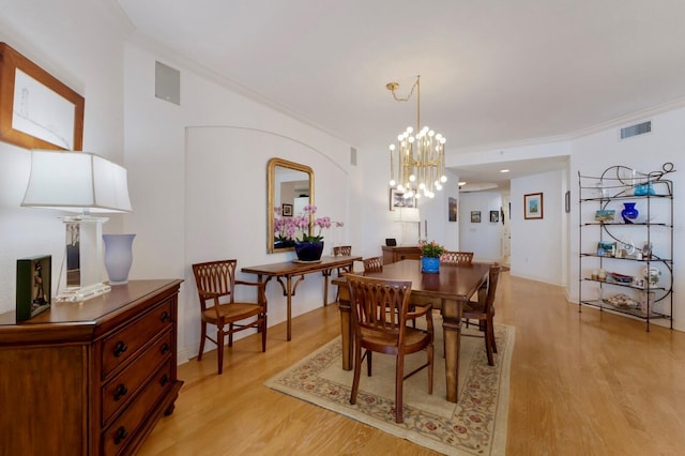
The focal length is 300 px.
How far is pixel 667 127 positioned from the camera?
3779mm

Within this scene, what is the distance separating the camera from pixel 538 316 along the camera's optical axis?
4.16 metres

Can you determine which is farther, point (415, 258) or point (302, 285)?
point (415, 258)

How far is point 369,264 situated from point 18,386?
2.59 meters

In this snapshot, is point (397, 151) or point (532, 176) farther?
point (532, 176)

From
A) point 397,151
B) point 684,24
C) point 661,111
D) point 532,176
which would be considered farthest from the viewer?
point 532,176

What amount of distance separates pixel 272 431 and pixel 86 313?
4.13ft

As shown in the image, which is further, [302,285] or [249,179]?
[302,285]

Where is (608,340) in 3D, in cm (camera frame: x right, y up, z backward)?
(289, -123, -325)

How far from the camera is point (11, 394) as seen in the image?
1090mm

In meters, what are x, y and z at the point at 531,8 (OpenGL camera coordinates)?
(1.29, 1.50, -2.04)

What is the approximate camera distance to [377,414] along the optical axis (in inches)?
79.0

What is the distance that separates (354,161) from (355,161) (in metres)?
0.04

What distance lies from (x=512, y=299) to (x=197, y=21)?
5634 millimetres

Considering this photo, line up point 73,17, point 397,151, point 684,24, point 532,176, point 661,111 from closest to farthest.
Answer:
point 73,17, point 684,24, point 661,111, point 397,151, point 532,176

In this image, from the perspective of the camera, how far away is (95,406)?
1170mm

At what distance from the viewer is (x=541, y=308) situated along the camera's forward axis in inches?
179

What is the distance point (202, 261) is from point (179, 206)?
0.60m

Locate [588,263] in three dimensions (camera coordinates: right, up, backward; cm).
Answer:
(384, -56, -468)

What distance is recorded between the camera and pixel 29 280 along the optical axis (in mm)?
1141

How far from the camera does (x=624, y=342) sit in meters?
3.23

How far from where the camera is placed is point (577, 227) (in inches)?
190

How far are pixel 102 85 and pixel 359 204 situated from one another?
13.4ft
